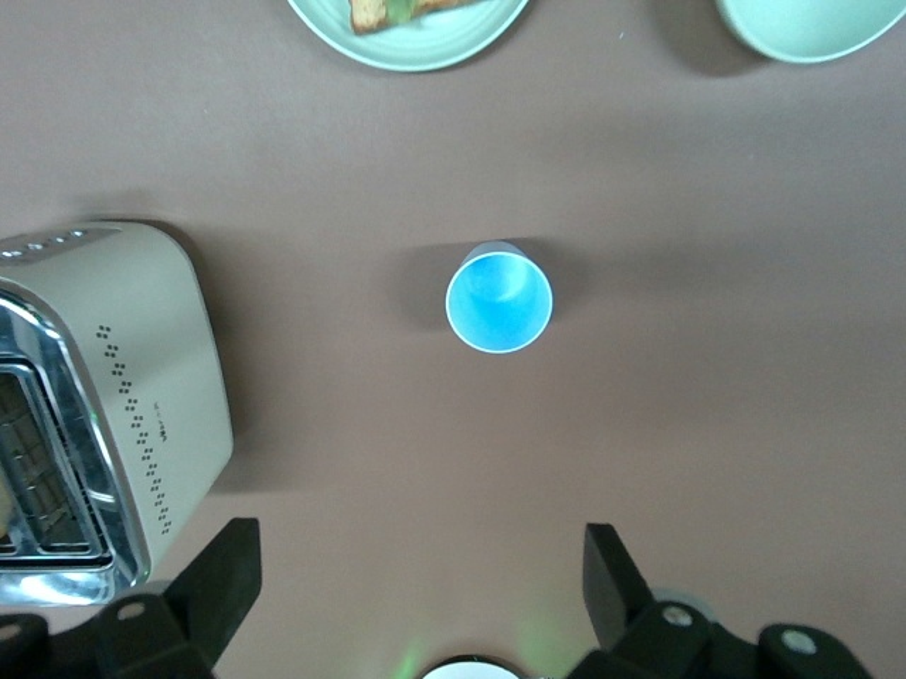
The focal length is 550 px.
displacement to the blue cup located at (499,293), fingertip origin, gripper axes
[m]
0.046m right; 0.080m up; 0.320m forward
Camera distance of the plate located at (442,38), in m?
about 0.395m
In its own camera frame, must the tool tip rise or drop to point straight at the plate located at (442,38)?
up
